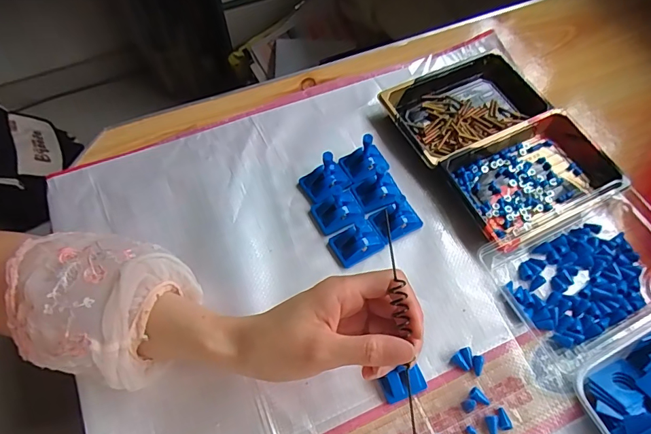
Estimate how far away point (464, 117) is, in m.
0.462
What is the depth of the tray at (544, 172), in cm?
42.8
